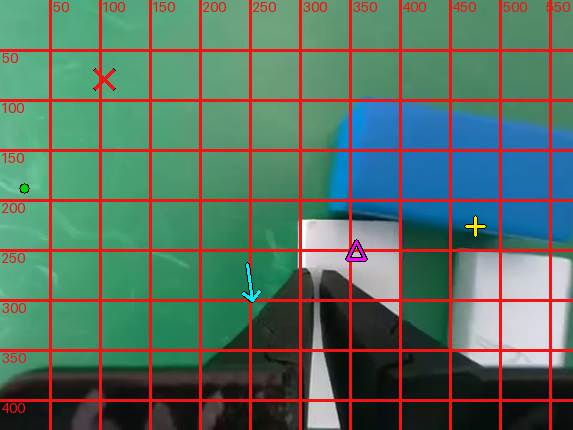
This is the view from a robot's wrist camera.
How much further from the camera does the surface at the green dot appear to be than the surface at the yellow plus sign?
The surface at the green dot is 2.3 centimeters farther back.

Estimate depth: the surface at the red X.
Approximately 11.6 centimeters.

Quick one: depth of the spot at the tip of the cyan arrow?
Somewhere near 12.0 centimeters.

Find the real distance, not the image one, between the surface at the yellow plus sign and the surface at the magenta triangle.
About 3.2 centimeters, straight-line.

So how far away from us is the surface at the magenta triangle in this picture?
Close to 11.1 centimeters.

